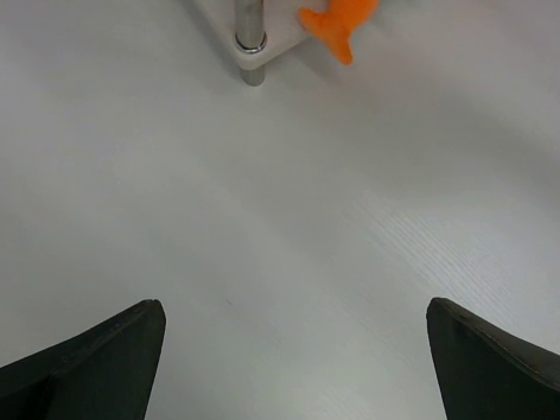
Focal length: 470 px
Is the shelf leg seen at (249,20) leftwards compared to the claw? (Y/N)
Y.
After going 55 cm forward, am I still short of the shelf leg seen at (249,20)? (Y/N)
N.
